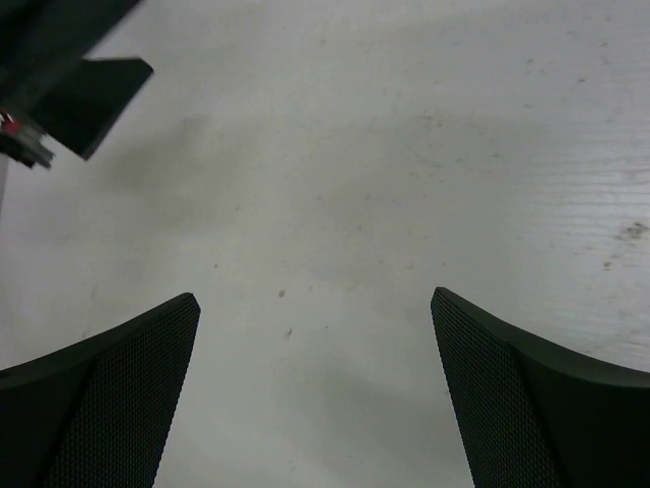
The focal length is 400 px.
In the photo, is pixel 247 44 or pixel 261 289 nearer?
pixel 261 289

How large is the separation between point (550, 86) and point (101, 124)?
0.271 metres

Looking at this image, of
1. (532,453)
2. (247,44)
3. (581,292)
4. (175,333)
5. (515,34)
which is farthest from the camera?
(247,44)

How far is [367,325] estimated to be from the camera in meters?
0.239

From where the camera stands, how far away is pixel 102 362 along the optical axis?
0.088m

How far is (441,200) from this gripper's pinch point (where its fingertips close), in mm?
109

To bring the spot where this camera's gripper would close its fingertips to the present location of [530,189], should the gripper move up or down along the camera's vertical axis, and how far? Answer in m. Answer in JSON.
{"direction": "up", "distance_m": 0.048}

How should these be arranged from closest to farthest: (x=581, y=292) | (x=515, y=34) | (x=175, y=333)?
(x=175, y=333) → (x=581, y=292) → (x=515, y=34)

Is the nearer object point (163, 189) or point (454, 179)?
point (454, 179)

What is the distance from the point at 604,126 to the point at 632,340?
0.317 feet

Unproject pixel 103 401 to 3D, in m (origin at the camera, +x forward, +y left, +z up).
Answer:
(0.089, 0.050, -0.034)

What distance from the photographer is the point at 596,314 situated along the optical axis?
7.01 inches

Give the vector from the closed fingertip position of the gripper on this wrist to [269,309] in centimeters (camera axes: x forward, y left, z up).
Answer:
(13.2, 3.5, -2.4)

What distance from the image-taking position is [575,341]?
182 millimetres

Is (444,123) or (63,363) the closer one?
(63,363)

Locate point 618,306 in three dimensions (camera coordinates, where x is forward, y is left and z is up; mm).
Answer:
(174, -129, -26)

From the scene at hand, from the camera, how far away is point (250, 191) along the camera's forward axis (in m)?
0.301

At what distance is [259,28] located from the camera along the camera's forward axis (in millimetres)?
311

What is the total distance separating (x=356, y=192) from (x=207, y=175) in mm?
143

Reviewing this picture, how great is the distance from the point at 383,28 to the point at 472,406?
22.9 centimetres

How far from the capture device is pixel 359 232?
248 millimetres

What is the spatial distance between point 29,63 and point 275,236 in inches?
6.41

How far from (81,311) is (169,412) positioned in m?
0.366

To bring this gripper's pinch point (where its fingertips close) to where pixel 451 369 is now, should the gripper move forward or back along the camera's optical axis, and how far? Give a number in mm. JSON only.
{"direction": "back", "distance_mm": 19}

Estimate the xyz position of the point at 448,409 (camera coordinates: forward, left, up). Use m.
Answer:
(0.210, -0.064, -0.085)

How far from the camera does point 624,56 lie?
0.181 meters

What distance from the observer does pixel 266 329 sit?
0.281 metres
